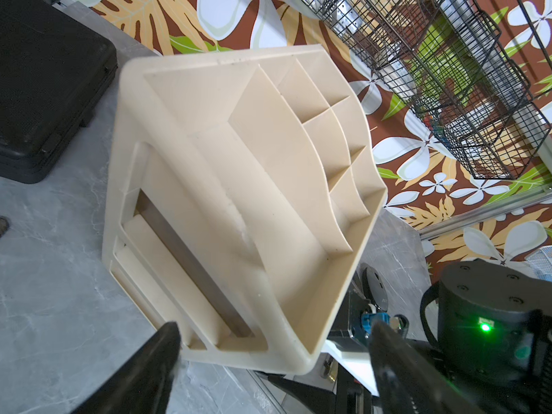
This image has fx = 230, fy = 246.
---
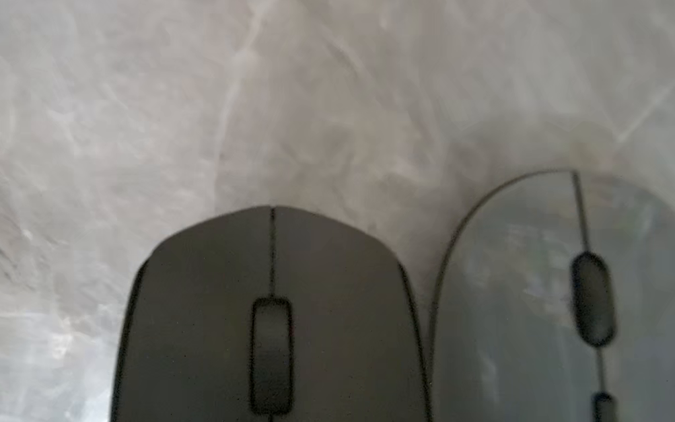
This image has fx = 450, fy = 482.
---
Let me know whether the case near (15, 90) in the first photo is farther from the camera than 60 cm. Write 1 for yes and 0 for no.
0

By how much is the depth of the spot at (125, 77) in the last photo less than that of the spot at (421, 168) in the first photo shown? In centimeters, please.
54.8

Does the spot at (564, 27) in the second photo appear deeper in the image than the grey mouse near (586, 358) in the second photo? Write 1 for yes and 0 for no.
1

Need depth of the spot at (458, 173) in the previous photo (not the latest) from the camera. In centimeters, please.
67.4

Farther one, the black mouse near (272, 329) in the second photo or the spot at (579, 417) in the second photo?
spot at (579, 417) in the second photo

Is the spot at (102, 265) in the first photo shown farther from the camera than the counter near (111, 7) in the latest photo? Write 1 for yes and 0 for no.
1

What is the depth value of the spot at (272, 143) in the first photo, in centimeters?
21.2

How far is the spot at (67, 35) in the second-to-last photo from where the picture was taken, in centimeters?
31.6

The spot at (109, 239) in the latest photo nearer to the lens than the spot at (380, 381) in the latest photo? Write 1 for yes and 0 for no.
0

